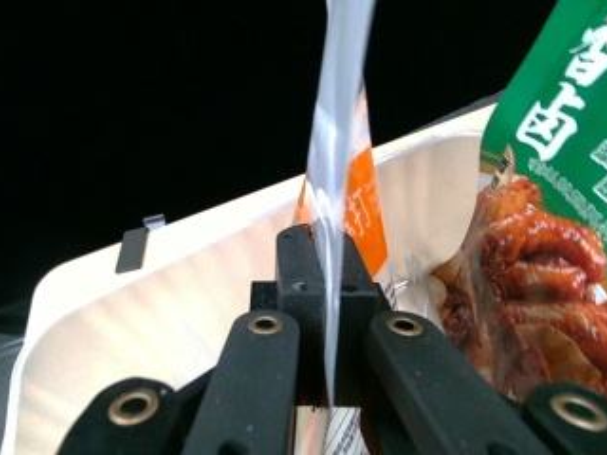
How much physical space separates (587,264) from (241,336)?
123 millimetres

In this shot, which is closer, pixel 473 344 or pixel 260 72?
pixel 473 344

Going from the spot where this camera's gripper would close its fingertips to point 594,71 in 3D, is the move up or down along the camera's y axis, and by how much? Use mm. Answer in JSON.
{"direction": "up", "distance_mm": 60}

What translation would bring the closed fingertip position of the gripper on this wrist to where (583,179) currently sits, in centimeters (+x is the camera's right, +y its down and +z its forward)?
(9.4, -2.3, 3.4)

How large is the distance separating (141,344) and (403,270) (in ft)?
0.516

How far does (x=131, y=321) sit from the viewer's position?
0.194 m

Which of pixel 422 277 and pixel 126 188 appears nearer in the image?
pixel 422 277

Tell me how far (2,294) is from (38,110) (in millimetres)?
534

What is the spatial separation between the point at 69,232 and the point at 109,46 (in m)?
0.449

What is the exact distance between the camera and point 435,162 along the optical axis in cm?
21.6

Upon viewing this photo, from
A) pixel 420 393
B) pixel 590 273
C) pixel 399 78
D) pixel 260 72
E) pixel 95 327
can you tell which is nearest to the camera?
pixel 420 393

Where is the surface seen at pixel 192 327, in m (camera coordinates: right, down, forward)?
(-0.059, 0.053, 0.213)

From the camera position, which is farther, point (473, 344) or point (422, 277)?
point (422, 277)

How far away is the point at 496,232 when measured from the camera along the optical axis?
185mm

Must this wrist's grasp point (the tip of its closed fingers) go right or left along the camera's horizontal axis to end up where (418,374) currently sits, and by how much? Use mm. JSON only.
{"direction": "right", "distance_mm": 17}

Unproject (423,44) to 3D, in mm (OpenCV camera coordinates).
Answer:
(273, -419, 964)

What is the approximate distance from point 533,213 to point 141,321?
17.8 cm

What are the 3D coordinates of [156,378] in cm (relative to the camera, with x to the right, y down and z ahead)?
(-8.2, 8.5, 22.4)

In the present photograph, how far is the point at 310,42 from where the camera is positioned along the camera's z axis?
2.683 feet

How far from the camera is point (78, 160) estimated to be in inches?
31.93

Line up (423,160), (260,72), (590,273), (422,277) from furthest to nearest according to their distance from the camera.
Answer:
1. (260,72)
2. (422,277)
3. (423,160)
4. (590,273)

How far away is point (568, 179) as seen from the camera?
0.153 m

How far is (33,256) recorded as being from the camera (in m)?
0.927

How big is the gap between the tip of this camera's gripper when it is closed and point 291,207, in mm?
85

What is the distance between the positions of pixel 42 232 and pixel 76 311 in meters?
0.871

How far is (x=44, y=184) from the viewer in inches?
32.25

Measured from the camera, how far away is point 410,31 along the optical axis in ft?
3.043
